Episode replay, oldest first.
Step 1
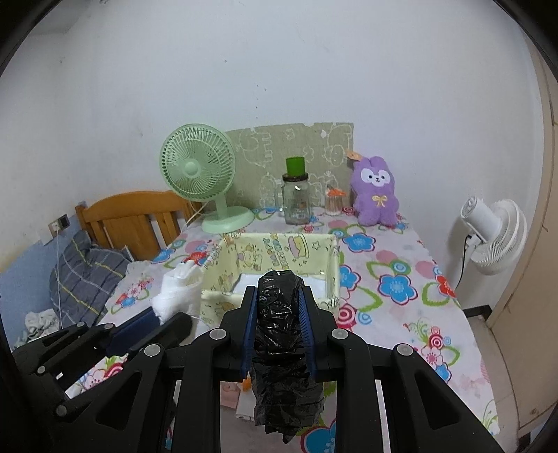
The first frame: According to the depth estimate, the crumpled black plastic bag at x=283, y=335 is 113 mm from the camera.
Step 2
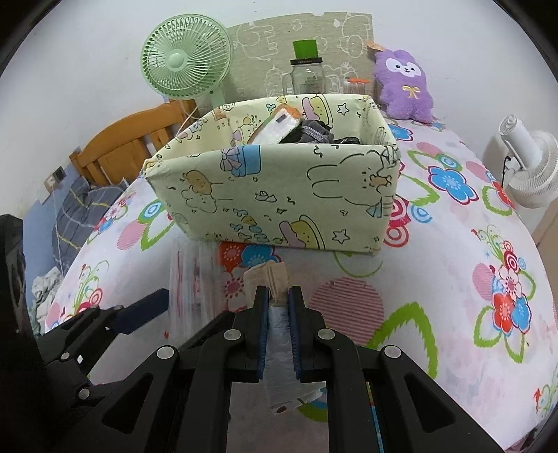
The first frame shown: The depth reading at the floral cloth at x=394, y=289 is 347 mm.
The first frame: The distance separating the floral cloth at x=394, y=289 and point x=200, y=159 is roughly 508 mm.
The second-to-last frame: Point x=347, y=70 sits 481 mm from the camera.
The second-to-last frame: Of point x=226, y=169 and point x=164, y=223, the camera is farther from point x=164, y=223.
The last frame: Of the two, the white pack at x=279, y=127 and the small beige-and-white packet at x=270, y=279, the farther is the white pack.
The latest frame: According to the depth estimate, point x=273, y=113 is 176 mm from the camera.
